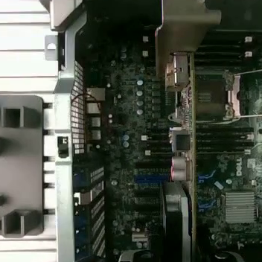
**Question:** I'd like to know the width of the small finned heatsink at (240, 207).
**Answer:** 1.7 inches

